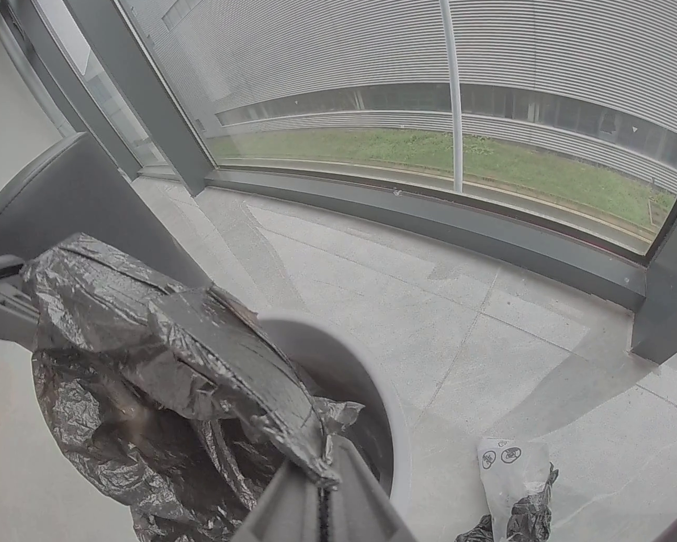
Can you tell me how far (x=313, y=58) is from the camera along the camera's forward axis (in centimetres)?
48.9

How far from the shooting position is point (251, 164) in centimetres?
93.1

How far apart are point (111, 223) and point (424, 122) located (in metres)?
0.54

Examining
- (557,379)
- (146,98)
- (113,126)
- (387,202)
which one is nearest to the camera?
(557,379)

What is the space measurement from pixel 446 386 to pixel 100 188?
0.57 meters

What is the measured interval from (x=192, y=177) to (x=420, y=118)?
3.193 feet

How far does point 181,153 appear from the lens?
97.3 centimetres

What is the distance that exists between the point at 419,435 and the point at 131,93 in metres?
1.30

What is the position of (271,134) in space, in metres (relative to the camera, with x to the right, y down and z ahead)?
(-0.194, -0.408, 0.755)

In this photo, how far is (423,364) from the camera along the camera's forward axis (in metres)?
0.40

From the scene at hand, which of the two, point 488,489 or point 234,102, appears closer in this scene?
point 488,489

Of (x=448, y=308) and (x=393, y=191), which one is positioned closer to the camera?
(x=448, y=308)

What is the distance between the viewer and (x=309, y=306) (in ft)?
1.73

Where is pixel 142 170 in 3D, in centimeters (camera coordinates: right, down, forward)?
(-159.6, -86.0, 186.3)

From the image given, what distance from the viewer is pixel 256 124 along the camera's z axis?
2.470 ft

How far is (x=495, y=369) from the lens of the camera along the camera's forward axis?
1.172 feet

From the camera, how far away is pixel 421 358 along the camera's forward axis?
0.40 metres

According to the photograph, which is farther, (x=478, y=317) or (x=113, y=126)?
(x=113, y=126)

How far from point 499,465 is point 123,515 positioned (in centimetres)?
66.3

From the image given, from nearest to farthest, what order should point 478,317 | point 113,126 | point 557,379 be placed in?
point 557,379 < point 478,317 < point 113,126

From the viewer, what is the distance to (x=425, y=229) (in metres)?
0.55

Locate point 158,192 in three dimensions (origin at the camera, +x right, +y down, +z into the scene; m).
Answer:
(-1.046, -0.481, 1.382)

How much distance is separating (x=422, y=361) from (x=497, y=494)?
213 mm
